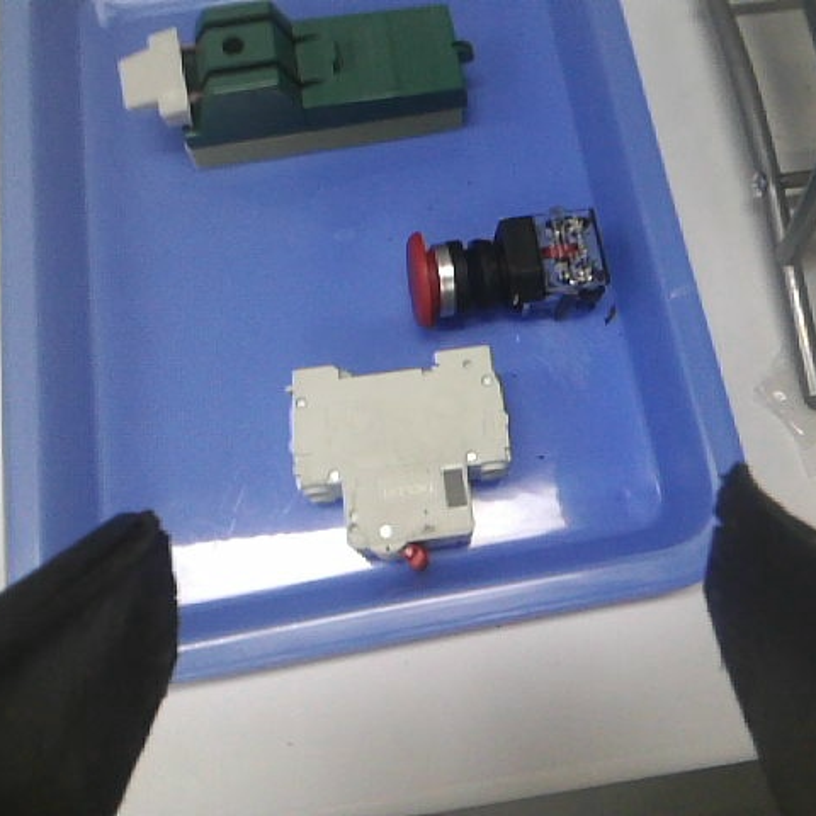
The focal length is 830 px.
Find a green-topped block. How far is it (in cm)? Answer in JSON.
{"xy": [323, 77], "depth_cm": 34.3}
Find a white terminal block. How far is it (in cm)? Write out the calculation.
Pixel: (398, 449)
Endpoints: (295, 471), (509, 443)
Span in the image = sqrt((509 - 295)**2 + (471 - 443)**2) = 216 px
Real span ~ 7.7 cm
Depth = focal length * real span / span in the image = 830 * 7.7 / 216 = 29.6 cm
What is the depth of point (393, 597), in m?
0.294
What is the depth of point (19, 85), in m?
0.353
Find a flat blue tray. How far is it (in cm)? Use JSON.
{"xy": [85, 340], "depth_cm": 33.9}
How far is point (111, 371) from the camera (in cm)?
34.0
